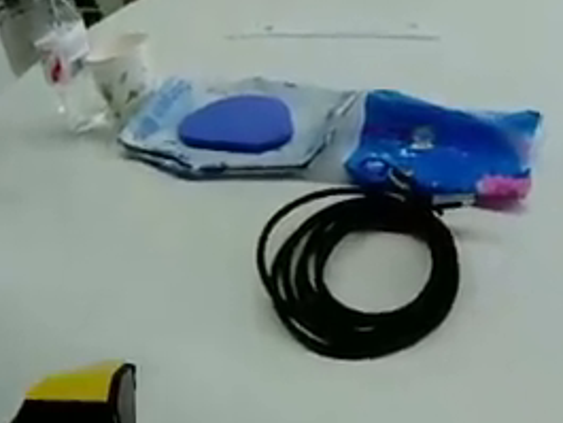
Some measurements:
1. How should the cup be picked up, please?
Gently by its sides, keeping it upright
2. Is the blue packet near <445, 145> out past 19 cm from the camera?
Yes.
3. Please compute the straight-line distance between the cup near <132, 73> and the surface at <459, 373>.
About 38.2 cm, straight-line.
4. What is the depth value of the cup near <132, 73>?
Somewhere near 41.2 cm.
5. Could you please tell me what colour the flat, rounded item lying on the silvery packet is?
Blue
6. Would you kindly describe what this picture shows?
A pale tabletop holds a coiled cable, two flat packets with a smooth rounded item on one of them, and a cup and a clear bottle towards the back.
